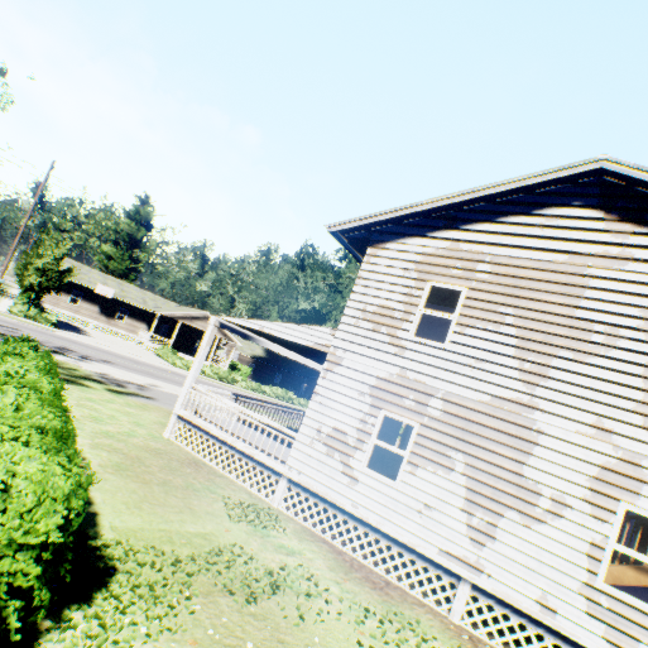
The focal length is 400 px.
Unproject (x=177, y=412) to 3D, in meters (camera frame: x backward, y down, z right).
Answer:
(-13.43, 3.01, -4.93)

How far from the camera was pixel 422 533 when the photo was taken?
866 cm

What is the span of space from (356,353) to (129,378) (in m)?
16.6

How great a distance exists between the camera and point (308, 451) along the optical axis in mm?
10675

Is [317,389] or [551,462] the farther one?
[317,389]

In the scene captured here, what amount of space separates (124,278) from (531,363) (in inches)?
2354

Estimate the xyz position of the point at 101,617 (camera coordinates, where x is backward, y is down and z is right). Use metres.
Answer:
(-4.58, 3.49, -2.64)

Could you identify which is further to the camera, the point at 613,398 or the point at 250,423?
the point at 250,423

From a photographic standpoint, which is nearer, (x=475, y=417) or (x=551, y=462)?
(x=551, y=462)

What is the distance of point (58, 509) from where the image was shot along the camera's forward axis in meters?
3.75

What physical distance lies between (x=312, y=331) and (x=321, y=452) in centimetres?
347

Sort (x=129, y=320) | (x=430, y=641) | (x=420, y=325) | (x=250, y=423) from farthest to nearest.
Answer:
(x=129, y=320), (x=250, y=423), (x=420, y=325), (x=430, y=641)

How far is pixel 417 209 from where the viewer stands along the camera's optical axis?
10.8m

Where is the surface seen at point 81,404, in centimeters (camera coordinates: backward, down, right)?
(-1357, 278, -824)

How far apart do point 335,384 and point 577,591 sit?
6622 millimetres

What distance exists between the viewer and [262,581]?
6719mm

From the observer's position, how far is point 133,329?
159ft

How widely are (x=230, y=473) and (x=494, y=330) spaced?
8617mm

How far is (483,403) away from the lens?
8.94 m

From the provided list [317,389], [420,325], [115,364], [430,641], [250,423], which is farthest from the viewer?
[115,364]

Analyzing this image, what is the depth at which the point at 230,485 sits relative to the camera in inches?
434

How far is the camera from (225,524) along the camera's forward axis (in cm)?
842

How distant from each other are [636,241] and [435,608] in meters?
8.72
